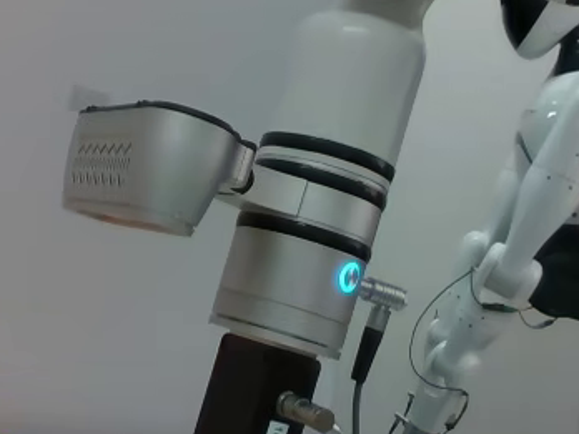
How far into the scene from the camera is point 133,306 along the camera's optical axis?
2.527 ft

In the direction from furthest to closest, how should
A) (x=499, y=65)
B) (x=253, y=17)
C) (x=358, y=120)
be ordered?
(x=499, y=65) → (x=253, y=17) → (x=358, y=120)

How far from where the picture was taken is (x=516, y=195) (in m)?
1.97

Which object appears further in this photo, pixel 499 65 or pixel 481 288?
pixel 499 65

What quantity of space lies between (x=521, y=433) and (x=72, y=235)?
1.67 meters

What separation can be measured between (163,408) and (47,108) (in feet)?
0.81

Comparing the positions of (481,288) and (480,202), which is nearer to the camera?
(481,288)

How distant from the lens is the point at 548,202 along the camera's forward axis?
1784 millimetres

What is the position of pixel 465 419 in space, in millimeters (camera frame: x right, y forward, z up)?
(385, 2261, -449)

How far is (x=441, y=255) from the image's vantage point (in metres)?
2.52

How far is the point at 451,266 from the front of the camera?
2530 millimetres

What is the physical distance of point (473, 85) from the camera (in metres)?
2.47

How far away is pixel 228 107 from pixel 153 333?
7.15 inches

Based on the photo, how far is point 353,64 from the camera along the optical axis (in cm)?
38.3

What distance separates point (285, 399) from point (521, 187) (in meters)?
1.55

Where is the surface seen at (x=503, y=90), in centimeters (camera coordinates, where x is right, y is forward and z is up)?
(49.7, 246.4, 29.4)

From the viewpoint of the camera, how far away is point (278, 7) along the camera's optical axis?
755mm

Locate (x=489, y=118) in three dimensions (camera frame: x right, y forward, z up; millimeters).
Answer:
(470, 2477, 230)

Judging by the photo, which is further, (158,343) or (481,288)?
(481,288)

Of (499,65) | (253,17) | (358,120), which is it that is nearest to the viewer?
(358,120)

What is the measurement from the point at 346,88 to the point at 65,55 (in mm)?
433

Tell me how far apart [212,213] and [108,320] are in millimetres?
115

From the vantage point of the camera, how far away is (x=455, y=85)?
247.4 centimetres
